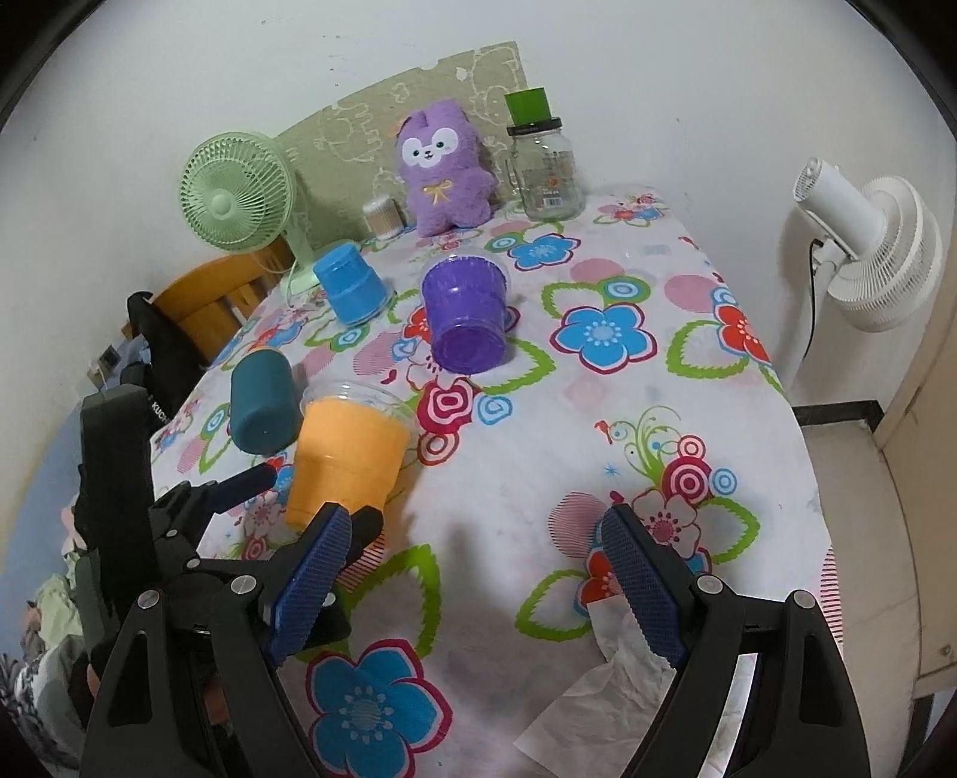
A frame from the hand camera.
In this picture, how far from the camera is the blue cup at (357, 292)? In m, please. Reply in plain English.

From where the picture was taken, the blue cup at (357, 292) is about 0.364 m away.

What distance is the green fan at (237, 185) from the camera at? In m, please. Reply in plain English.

The green fan at (237, 185) sits 0.375 m from the camera.

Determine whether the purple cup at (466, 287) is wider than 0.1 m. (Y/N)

N.

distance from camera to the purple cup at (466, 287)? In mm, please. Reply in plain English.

Looking through the camera, the purple cup at (466, 287) is about 255 mm away.

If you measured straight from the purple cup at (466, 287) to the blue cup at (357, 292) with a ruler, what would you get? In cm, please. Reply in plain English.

The actual distance between the purple cup at (466, 287) and the blue cup at (357, 292) is close to 16.6 cm.

